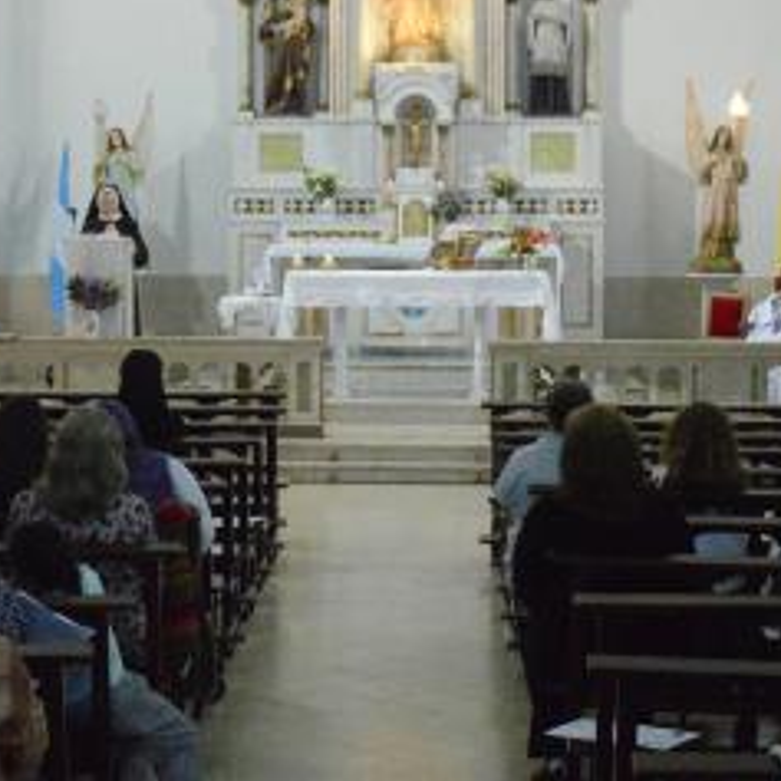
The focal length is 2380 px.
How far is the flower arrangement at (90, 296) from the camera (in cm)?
1632.8
